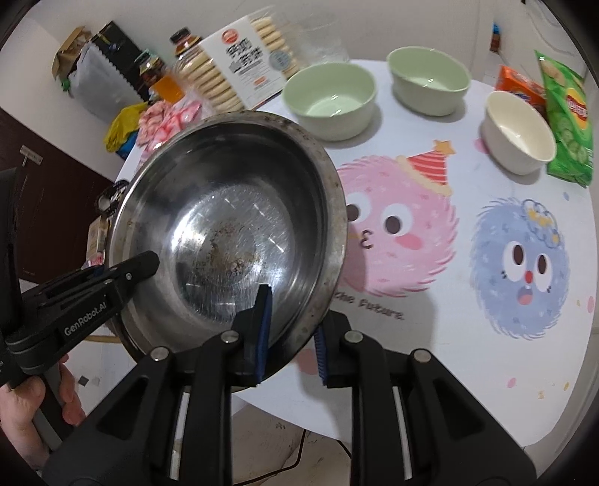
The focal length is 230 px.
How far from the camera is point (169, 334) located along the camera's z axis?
14.3cm

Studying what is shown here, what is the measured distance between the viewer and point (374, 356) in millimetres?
65

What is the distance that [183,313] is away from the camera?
6.27 inches

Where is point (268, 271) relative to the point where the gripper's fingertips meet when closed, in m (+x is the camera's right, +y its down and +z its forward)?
(-0.016, -0.011, 0.028)

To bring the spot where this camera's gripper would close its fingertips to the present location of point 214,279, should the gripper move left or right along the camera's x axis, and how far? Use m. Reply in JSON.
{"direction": "left", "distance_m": 0.059}

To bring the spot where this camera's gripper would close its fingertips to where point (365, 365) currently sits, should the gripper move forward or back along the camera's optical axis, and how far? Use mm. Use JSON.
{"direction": "back", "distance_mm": 68}

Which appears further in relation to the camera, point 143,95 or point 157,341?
point 143,95

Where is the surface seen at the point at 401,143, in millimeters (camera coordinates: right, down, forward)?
(135, -111, 240)

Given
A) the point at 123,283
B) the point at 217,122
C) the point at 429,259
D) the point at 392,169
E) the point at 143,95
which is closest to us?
the point at 123,283

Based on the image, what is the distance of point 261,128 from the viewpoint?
0.445ft

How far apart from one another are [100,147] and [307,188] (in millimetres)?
2146

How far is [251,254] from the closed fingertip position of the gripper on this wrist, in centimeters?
5.2

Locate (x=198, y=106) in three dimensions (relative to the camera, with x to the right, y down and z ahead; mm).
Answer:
(-131, -186, 275)

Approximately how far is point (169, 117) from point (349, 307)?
0.357 metres

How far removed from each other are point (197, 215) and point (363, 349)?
16.4 cm

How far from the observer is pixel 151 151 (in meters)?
0.283

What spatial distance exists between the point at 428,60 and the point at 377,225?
0.270m

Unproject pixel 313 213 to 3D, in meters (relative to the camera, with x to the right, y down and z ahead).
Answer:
(0.014, -0.013, 0.135)

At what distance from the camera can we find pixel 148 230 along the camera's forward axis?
0.170 meters

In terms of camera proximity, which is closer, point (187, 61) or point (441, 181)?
point (441, 181)

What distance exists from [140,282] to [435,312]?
0.861 ft

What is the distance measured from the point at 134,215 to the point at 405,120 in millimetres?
324

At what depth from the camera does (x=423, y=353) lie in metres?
0.063

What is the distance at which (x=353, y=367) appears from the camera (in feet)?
0.218

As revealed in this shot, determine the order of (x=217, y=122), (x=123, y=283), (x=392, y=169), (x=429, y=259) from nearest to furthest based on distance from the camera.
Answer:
(x=123, y=283) → (x=217, y=122) → (x=429, y=259) → (x=392, y=169)

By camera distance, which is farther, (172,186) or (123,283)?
(172,186)

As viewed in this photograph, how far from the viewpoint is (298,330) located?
0.094 metres
